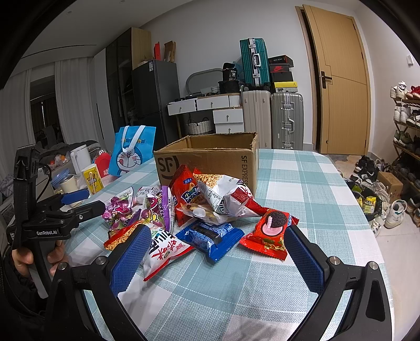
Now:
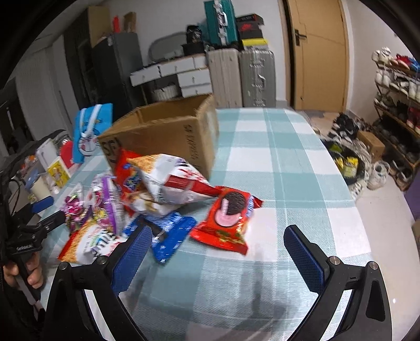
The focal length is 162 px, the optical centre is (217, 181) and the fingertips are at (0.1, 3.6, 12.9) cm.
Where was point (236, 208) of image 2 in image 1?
[279, 223]
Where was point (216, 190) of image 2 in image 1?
[263, 210]
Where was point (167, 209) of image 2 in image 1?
[223, 219]
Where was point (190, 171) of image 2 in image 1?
[247, 190]
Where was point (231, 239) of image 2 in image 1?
[274, 246]
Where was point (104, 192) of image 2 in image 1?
[163, 198]
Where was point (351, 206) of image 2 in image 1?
[367, 229]
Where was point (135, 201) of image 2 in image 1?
[194, 209]
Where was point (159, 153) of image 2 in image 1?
[219, 173]
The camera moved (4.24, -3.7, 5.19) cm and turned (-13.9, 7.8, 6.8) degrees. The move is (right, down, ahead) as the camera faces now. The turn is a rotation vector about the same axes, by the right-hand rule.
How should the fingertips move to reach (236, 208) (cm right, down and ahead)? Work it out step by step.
Match in image 1: (279, 223)
Lens distortion: too large to triangulate
Depth by eye ≈ 19.8 cm
Right of the camera = (x - centre x) × depth / focal length = (236 - 217) × 19.8 / 162 = 2.3 cm
Down from the camera = (y - centre y) × depth / focal length = (208 - 181) × 19.8 / 162 = 3.3 cm
From the fingertips = (right, down, depth) - fingertips = (2.3, 3.3, 19.8) - (0.1, 3.6, 12.9) = (2.2, -0.3, 6.9) cm
Between the fingers? no
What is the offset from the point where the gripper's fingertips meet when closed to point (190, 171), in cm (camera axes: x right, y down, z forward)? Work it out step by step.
Match in image 1: (247, 190)
Lens distortion: small
Corrected for the turn = (247, 190) rotated by (13.9, -7.8, -6.8) degrees = (223, 148)
Disparity in x = 223 - 190 = 33 px
Pixels from centre = 223 - 217 = 6 px
Depth = (focal length × move right - pixels from centre × move ahead) / disparity = (162 × 4.24 - 6 × 5.19) / 33 = (686.88 - 31.14) / 33 = 655.74 / 33 = 19.9 cm
Right of the camera = (x - centre x) × depth / focal length = (190 - 217) × 19.9 / 162 = -3.3 cm
Down from the camera = (y - centre y) × depth / focal length = (171 - 181) × 19.9 / 162 = -1.2 cm
From the fingertips = (right, down, depth) - fingertips = (-3.3, -1.2, 19.9) - (0.1, 3.6, 12.9) = (-3.4, -4.8, 7.0) cm
Between the fingers? no
